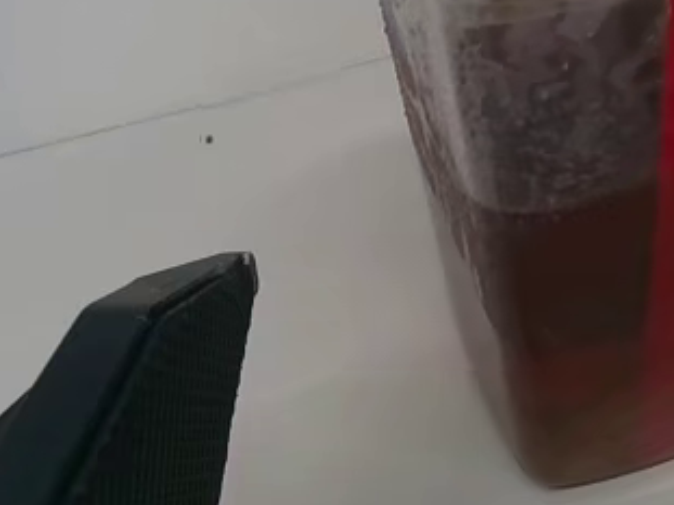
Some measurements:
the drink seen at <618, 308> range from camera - 9.9 centimetres
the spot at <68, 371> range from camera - 7.4 centimetres
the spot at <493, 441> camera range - 13.4 centimetres
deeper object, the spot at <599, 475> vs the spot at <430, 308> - the spot at <430, 308>
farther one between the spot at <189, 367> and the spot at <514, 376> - the spot at <514, 376>
